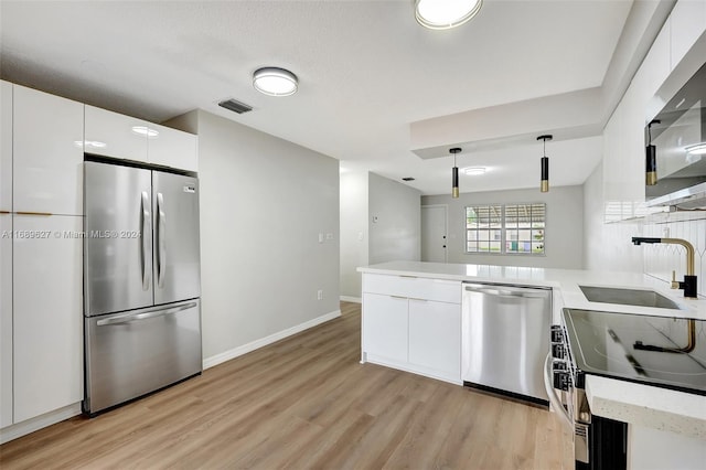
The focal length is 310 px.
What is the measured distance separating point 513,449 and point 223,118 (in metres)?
3.47

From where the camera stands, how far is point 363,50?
75.3 inches

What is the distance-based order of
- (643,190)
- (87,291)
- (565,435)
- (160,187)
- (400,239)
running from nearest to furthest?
(643,190) → (565,435) → (87,291) → (160,187) → (400,239)

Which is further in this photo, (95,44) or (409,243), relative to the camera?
(409,243)

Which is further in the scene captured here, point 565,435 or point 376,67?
point 376,67

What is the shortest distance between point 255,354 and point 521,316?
8.22 ft

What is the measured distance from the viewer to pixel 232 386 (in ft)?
8.19

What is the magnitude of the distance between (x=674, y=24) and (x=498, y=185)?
6398mm

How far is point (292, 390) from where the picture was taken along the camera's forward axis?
96.0 inches

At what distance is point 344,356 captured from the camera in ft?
10.2

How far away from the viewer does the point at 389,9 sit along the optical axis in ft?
5.16

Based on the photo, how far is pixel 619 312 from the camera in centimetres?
134

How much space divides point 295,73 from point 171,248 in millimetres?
1702

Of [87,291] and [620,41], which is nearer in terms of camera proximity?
[620,41]

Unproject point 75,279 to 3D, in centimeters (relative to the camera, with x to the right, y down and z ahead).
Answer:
(-190, 31, 208)

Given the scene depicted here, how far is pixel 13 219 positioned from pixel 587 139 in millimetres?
5200

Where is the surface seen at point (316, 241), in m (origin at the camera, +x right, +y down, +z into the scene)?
(-0.51, 0.08, 4.25)

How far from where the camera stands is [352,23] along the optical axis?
1.68 metres

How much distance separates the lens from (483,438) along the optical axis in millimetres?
1840

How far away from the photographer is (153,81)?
2.29m

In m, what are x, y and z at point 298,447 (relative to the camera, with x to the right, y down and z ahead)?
(-0.32, 1.23, 1.77)

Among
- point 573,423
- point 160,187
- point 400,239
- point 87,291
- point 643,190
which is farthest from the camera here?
point 400,239

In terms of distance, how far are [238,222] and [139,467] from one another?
6.79 feet
